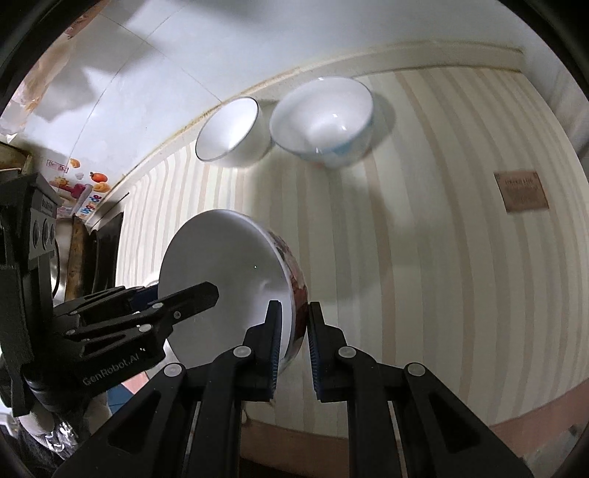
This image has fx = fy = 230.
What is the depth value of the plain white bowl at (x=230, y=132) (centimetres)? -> approx. 32.4 centimetres
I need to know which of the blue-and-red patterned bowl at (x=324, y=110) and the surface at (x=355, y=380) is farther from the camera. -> the blue-and-red patterned bowl at (x=324, y=110)
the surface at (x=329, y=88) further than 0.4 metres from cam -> no
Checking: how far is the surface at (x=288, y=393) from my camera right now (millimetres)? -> approx. 224 millimetres
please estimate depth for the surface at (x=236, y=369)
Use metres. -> approx. 0.068 metres
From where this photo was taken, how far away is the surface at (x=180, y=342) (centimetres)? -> approx. 14.8 centimetres
